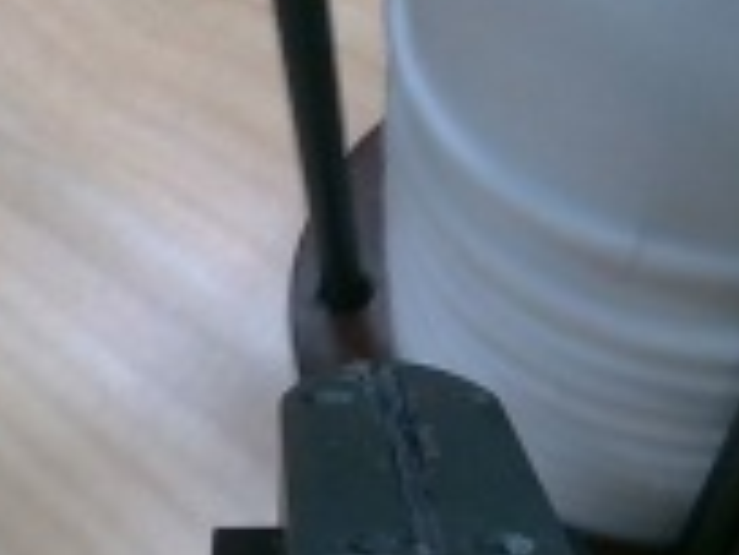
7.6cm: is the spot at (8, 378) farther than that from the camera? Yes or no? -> yes
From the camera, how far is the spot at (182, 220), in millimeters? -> 205mm
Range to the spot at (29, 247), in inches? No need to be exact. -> 8in
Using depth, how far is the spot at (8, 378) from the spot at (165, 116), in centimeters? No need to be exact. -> 6cm
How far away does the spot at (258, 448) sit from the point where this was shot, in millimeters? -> 178mm
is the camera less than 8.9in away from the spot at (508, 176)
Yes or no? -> yes
